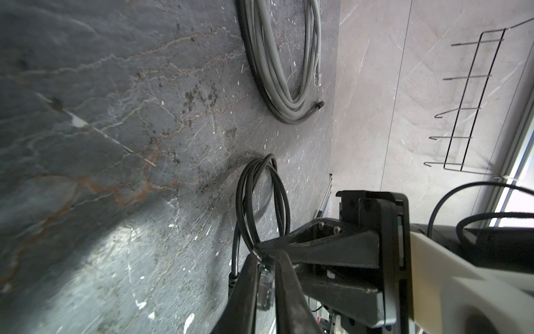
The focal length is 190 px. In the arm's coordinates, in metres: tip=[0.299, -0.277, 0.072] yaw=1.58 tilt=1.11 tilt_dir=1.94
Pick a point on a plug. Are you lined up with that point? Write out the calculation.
Plug: pixel (266, 278)
Where the gripper would land if lowered straight down: (181, 235)
Offset right in the picture ≈ -0.013 m, after correcting for the viewing angle (in raw pixels, the point is right of the landing spot)
Offset up in the picture ≈ 0.005 m, after correcting for the viewing angle (in raw pixels, the point is below the landing spot)
Picture right, in the arm's axes = (cos(yaw), sin(yaw)) = (cos(1.58), sin(1.58)) = (-0.009, 1.000)
Picture up, in the arm's axes = (-sin(yaw), cos(yaw)) = (-1.000, -0.009)
Move = offset right × picture right + offset up × picture up = -0.013 × (-0.009, 1.000) + 0.005 × (-1.000, -0.009) = (-0.005, -0.013) m
New position = tip + move = (0.299, -0.277) + (-0.005, -0.013) = (0.294, -0.290) m
Distance to move = √((-0.005)² + (-0.013)²) = 0.014 m
Lined up (within 0.02 m)? 0.014 < 0.02, so yes
